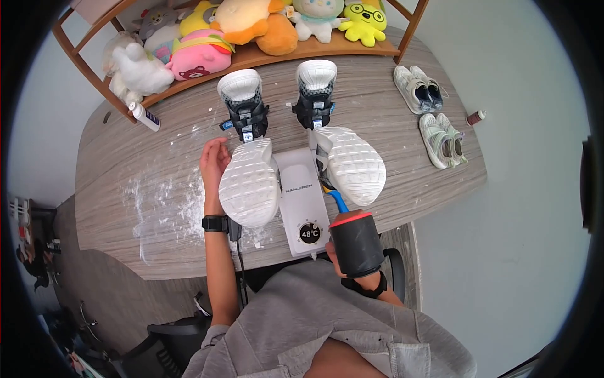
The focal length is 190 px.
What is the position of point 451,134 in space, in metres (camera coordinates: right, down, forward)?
(0.468, -0.160, 0.458)

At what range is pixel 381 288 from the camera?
0.336 m

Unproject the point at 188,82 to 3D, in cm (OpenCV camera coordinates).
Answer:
(-33.5, -30.0, 43.3)

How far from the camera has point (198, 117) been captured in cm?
47.9

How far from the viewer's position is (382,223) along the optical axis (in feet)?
1.520

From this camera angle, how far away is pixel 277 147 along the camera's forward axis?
0.489 metres

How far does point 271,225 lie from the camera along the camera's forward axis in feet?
1.459

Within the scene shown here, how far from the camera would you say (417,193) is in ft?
1.594

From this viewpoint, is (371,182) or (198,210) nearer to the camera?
(371,182)

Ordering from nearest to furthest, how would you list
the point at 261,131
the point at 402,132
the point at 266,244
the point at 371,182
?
the point at 371,182, the point at 261,131, the point at 266,244, the point at 402,132

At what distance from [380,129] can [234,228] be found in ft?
1.526

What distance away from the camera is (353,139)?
288mm

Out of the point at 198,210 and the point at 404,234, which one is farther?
the point at 404,234

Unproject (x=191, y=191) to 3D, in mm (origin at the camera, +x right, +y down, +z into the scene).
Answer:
(-289, 15, 446)

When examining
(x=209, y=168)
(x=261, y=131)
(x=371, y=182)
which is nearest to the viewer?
(x=371, y=182)

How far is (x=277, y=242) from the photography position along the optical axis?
44.0 cm

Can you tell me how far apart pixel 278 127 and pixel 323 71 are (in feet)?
0.816

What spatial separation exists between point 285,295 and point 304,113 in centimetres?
37.6

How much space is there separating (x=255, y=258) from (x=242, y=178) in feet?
0.905

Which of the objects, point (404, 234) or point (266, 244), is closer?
point (266, 244)

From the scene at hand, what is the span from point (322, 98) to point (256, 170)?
0.583 ft

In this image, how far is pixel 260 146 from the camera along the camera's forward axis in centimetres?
29.3

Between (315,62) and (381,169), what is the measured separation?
188 millimetres
